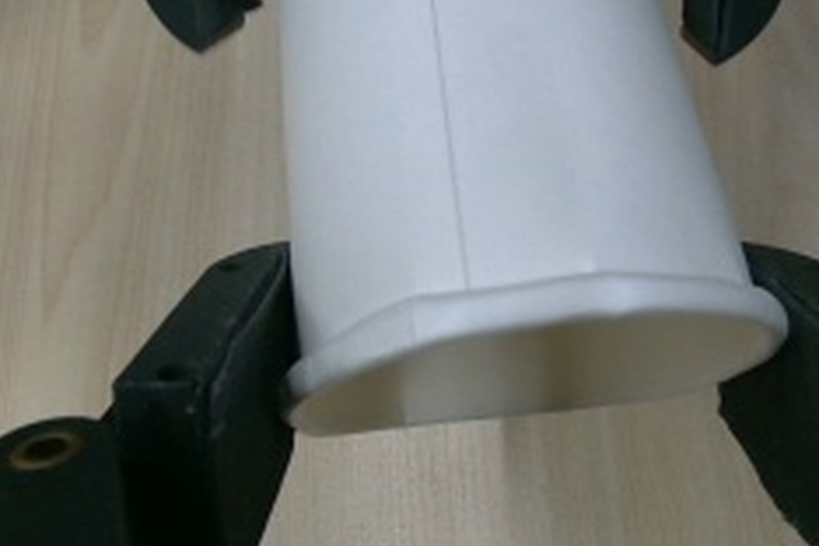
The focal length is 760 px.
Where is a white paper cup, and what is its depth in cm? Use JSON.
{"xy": [519, 274], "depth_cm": 6.6}
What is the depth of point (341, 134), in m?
0.079
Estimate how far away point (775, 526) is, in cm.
15.4
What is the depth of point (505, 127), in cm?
7.3
